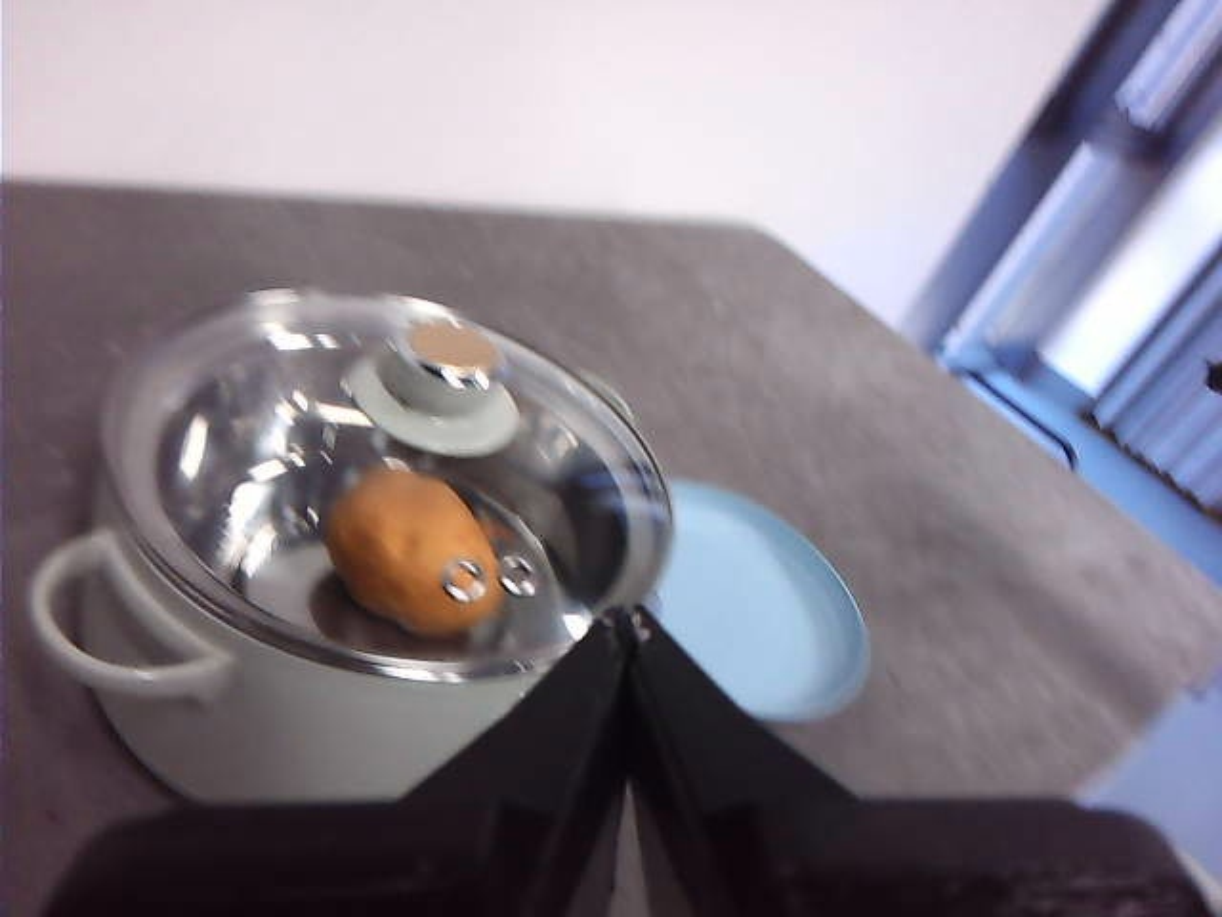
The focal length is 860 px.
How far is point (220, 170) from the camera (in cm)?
78.1
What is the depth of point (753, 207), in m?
1.257
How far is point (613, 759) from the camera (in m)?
0.109
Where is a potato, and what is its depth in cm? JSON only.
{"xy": [401, 530], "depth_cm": 39.3}
